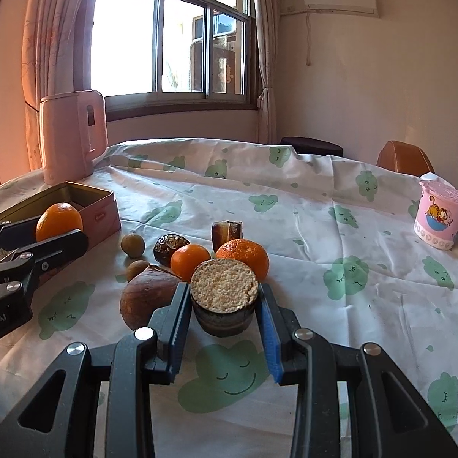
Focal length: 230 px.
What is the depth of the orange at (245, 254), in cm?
19.3
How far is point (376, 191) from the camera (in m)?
0.345
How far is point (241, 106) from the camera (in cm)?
199.7
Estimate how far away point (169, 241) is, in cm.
22.3
